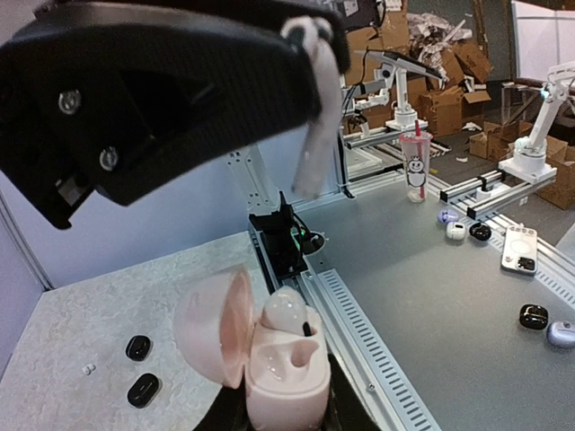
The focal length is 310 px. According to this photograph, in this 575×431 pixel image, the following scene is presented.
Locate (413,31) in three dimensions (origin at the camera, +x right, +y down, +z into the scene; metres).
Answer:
(1.714, -2.384, 3.347)

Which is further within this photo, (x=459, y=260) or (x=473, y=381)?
(x=459, y=260)

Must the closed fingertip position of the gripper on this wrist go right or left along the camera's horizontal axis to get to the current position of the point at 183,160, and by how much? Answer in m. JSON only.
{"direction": "left", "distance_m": 0.025}

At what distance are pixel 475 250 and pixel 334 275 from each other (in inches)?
12.32

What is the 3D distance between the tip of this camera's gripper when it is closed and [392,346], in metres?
0.40

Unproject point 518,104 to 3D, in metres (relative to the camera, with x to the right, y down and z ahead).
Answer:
(2.824, -1.284, 2.791)

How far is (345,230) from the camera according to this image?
0.74 meters

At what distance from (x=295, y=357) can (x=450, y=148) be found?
3750 mm

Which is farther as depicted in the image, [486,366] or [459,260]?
[459,260]

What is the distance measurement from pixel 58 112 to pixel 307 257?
0.64m

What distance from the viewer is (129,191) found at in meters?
0.09

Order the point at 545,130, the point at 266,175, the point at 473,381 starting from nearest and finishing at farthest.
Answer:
the point at 473,381 → the point at 266,175 → the point at 545,130

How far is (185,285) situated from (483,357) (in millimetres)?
615

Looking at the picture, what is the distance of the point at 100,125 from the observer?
7.4 centimetres

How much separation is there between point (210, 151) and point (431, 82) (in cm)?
441.0

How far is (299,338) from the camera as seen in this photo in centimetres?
7.8

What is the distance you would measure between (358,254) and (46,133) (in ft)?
2.06

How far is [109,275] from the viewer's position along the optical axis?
0.76 m

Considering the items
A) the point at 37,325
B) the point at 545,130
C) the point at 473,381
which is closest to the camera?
the point at 473,381

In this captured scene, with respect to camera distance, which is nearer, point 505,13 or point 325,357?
point 325,357

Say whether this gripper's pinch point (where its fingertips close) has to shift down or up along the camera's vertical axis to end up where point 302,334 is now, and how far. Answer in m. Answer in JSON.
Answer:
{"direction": "up", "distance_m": 0.018}

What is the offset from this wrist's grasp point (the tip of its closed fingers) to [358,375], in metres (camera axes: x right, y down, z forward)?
(0.108, 0.188, 0.301)

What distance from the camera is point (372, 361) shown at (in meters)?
0.41

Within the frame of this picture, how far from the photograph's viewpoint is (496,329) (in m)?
0.39

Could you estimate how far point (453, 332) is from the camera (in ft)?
1.35

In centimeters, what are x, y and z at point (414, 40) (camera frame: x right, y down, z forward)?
(172.8, -226.8, 339.7)

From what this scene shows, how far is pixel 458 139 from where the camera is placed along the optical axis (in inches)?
134.38
